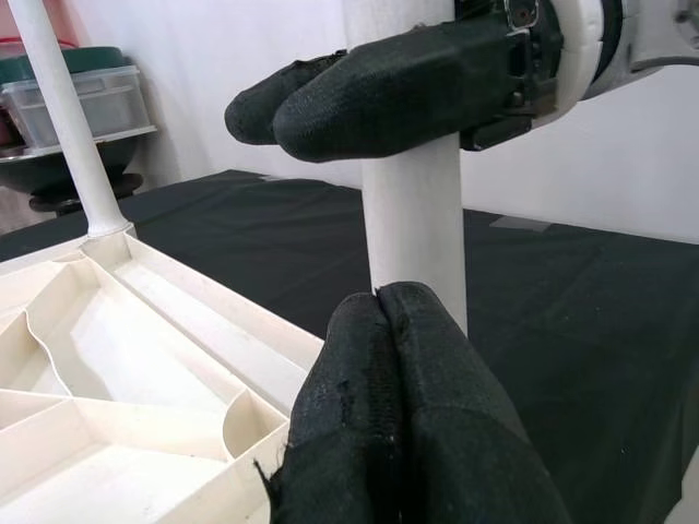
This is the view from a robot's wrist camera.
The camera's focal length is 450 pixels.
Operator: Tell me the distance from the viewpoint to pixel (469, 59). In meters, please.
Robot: Somewhere near 0.117 meters.
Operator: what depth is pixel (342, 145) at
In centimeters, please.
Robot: 11.1 centimeters or so.
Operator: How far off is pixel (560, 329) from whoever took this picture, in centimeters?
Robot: About 33.7 centimeters from the camera.
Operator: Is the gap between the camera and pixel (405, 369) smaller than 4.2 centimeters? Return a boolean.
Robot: false
